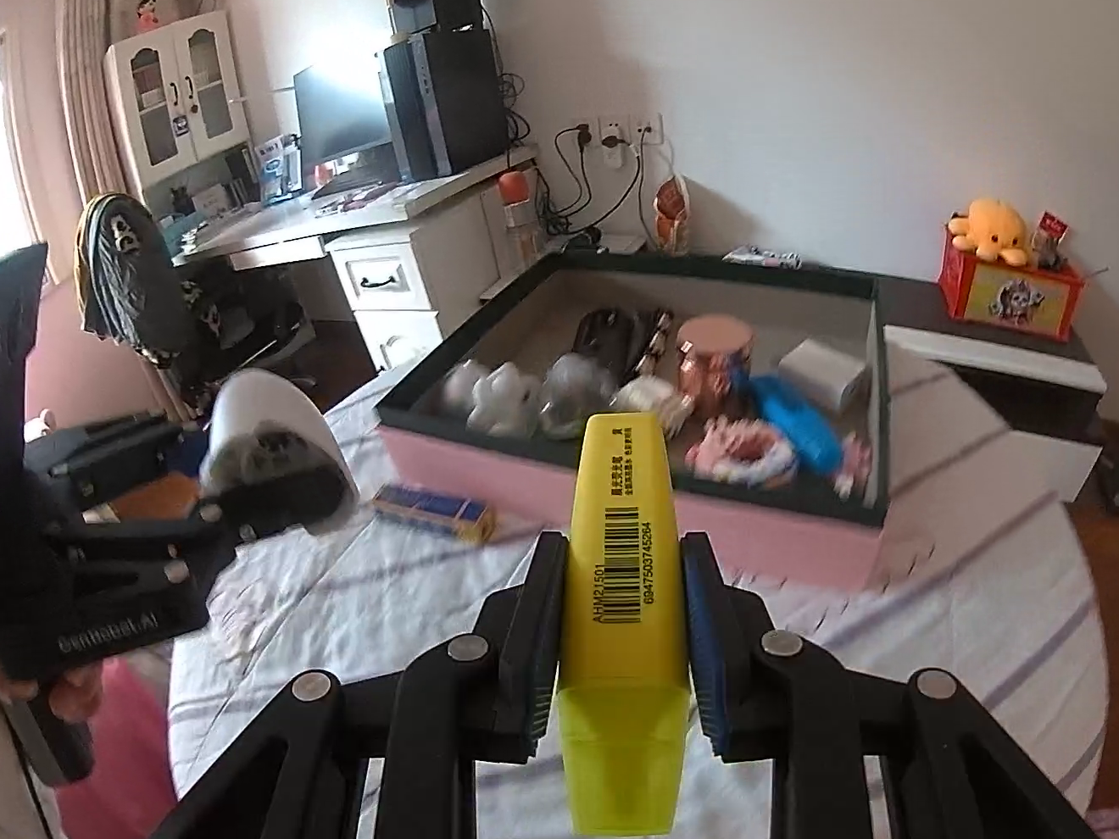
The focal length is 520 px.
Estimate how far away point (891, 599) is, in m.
0.21
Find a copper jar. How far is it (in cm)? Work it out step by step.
Position in the image: (713, 355)
Edge pixels: (678, 366), (748, 366)
Apparent span = 748 - 678 = 70 px
True span: about 4.2 cm
Distance = focal length * true span / apparent span = 520 * 4.2 / 70 = 31.2 cm
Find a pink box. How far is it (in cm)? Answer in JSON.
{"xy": [502, 480], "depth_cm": 27.0}
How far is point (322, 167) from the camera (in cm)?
155.9
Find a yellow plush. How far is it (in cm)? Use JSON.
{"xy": [993, 230], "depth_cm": 83.5}
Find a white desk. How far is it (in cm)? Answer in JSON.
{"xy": [375, 245], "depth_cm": 101.9}
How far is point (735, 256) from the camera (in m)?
1.27
